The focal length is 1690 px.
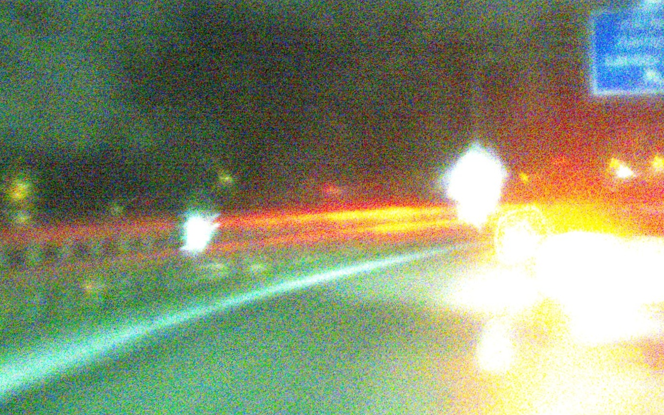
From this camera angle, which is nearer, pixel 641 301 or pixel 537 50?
pixel 641 301

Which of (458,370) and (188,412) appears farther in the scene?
(458,370)

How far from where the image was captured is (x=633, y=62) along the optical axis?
198 feet

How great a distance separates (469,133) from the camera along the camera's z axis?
203 feet

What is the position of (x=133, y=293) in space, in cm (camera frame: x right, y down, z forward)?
(-274, 118, 2340)

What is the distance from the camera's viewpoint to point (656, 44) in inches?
2370

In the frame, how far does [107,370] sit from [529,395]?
381 centimetres

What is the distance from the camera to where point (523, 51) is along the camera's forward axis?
61.5 m

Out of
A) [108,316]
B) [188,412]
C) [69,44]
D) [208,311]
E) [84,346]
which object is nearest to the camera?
[188,412]

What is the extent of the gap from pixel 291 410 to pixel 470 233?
50015 mm

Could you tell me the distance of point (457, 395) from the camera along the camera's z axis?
1289 cm

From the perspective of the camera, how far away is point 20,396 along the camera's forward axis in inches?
508

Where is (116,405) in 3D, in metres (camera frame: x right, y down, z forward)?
(-1.54, 1.42, 12.20)

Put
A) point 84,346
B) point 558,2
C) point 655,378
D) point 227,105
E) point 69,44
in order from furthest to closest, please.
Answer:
1. point 558,2
2. point 227,105
3. point 69,44
4. point 84,346
5. point 655,378

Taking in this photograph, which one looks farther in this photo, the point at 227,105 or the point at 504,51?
the point at 504,51

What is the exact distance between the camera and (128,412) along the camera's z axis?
12010 mm

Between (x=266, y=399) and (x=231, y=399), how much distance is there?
1.27 feet

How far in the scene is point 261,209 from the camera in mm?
49139

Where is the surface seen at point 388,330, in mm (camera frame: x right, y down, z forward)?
(612, 1318, 18234)

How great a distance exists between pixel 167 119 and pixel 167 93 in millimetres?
617

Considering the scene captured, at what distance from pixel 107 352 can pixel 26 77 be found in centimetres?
1040

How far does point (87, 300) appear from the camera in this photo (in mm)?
21611

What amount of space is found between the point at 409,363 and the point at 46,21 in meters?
11.9
